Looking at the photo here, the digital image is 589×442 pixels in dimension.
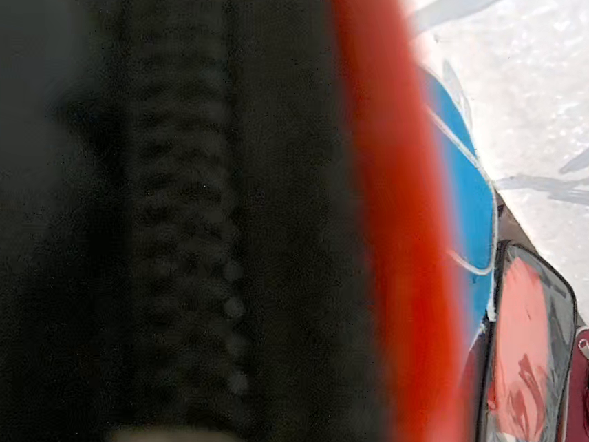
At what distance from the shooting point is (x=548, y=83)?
436mm

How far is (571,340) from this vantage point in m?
0.512

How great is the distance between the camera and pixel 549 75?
0.430m

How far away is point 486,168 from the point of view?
1.731ft

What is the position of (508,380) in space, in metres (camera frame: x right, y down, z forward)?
(0.173, 0.126, 0.408)

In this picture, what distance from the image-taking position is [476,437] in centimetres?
37.3

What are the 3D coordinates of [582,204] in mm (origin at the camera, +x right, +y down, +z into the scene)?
(289, -12, 537)

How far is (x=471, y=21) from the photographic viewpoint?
40.7 centimetres

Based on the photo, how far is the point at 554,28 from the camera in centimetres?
39.8

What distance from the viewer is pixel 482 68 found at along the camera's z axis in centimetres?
43.9

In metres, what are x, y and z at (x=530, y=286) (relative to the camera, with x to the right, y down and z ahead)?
(0.212, 0.060, 0.464)

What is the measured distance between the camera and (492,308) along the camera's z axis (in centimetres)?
39.0
